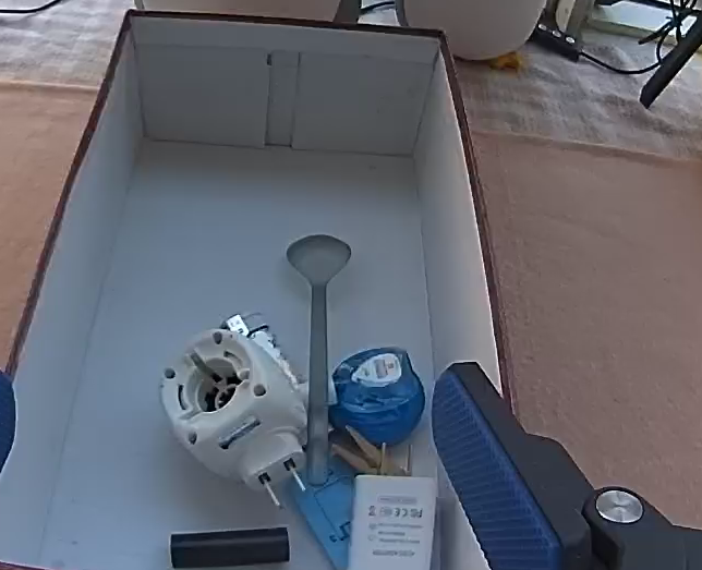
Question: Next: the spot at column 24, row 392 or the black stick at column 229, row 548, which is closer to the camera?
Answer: Between the spot at column 24, row 392 and the black stick at column 229, row 548, the lens is nearest to the spot at column 24, row 392.

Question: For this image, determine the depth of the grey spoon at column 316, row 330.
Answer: The z-distance from the camera to the grey spoon at column 316, row 330 is 35 cm.

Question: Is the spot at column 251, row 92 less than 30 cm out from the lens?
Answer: no

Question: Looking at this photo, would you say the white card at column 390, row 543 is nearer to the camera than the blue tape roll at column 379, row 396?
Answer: yes

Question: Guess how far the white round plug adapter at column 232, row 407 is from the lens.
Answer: Relative to the camera, the white round plug adapter at column 232, row 407 sits at a depth of 27 cm.

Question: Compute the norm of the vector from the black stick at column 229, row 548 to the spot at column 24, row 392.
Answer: As the crow flies, the black stick at column 229, row 548 to the spot at column 24, row 392 is 11 cm.

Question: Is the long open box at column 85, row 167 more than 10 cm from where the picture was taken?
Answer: yes

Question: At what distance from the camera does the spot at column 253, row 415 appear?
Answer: From where the picture was taken, the spot at column 253, row 415 is about 27 cm away.

